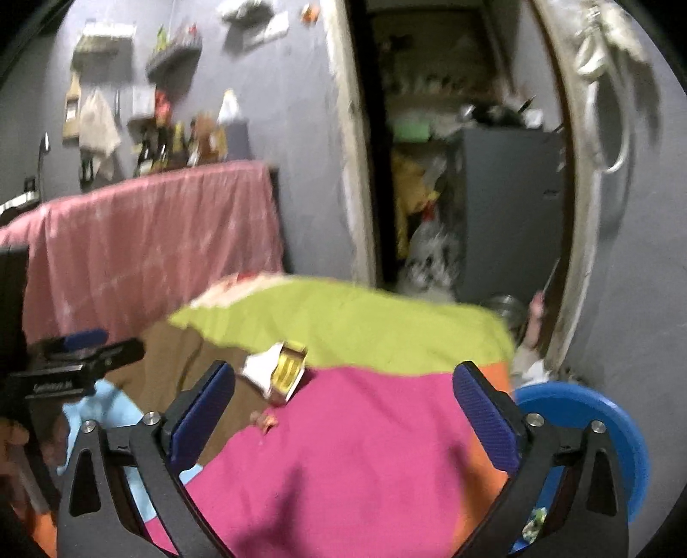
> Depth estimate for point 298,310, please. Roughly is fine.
35 centimeters
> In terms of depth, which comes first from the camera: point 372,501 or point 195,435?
point 195,435
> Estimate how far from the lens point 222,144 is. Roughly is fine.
58 centimeters
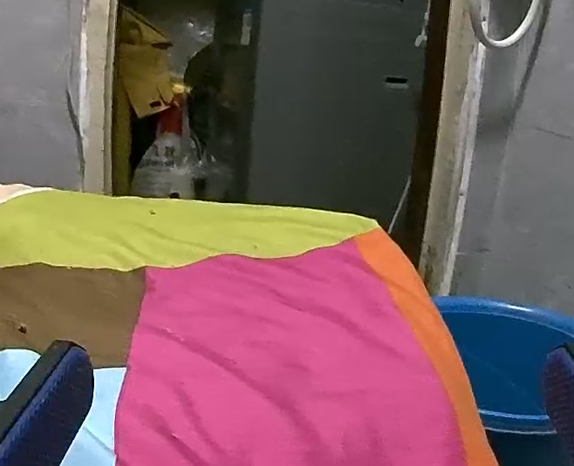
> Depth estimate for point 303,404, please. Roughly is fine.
27 centimeters
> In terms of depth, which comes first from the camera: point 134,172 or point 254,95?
point 254,95
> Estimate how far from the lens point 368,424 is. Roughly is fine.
26 centimeters
